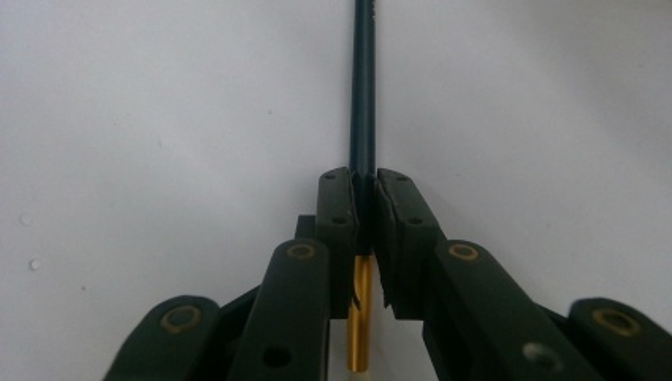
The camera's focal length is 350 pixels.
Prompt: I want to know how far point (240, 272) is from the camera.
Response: 4 in

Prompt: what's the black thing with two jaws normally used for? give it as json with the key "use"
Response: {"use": "grabbing and holding objects"}

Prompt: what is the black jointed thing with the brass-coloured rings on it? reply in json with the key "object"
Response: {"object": "robot gripper"}

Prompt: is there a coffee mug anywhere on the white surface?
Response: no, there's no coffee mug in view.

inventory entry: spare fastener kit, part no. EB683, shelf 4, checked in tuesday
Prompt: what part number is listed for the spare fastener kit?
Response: the part number listed is EB683.

